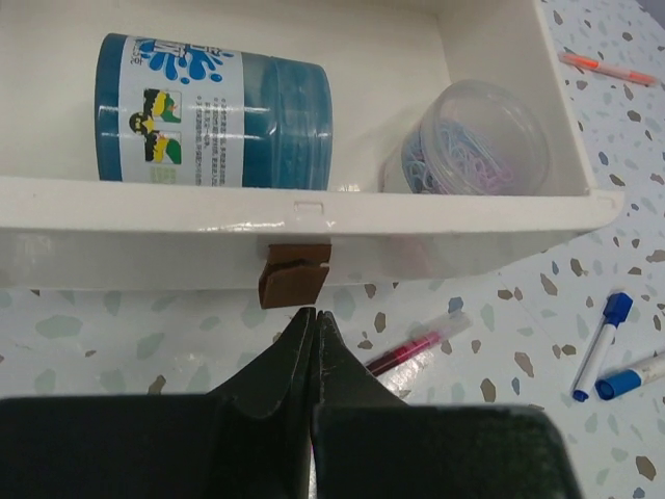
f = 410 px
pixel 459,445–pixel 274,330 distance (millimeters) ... 226
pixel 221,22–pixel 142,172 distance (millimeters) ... 130
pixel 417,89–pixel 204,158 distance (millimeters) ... 154
